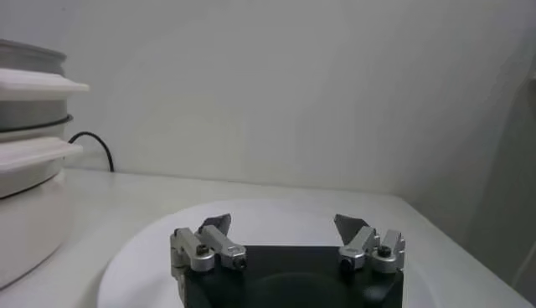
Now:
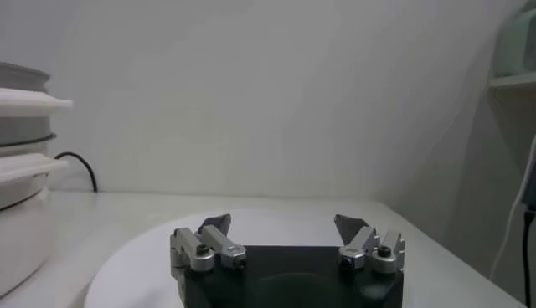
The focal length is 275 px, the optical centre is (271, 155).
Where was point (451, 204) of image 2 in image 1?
[474, 204]
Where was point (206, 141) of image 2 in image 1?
[222, 126]
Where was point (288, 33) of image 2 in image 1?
[313, 14]
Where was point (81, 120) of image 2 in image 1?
[99, 99]
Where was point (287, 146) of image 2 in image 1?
[305, 135]
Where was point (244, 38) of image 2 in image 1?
[265, 20]
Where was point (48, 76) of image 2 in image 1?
[64, 56]
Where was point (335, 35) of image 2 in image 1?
[363, 18]
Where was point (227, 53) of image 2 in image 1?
[247, 35]
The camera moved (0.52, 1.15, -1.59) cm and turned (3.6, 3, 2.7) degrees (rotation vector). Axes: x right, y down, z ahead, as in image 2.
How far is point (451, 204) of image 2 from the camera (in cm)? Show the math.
Match in image 1: (474, 204)
Lens distortion: small
With the camera's turn undone = (474, 204) rotated by (-3.6, -3, -2.7) degrees = (457, 211)
Shift in y = 211 - 204 = 7 px, too small to triangulate
Depth ~ 65.0 cm
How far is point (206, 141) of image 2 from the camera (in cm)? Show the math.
Match in image 1: (222, 126)
Lens distortion: small
With the camera's turn undone = (222, 126) rotated by (-3.6, -3, -2.7) degrees = (206, 146)
Shift in y = 146 - 141 = 5 px, too small to triangulate
Depth ~ 58.7 cm
